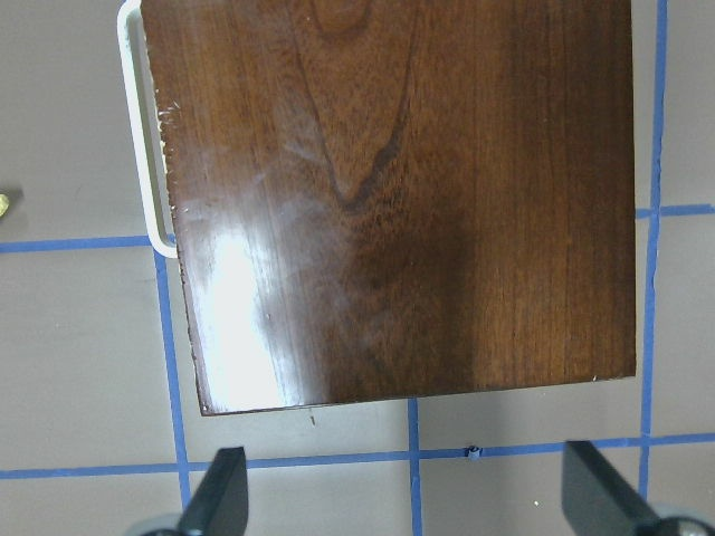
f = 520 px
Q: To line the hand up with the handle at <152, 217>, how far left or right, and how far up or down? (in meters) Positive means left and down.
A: (0.152, -0.071)
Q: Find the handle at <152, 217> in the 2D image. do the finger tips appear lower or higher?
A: lower
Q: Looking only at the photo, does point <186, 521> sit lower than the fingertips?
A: yes
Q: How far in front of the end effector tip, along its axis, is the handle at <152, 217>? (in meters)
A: 0.192
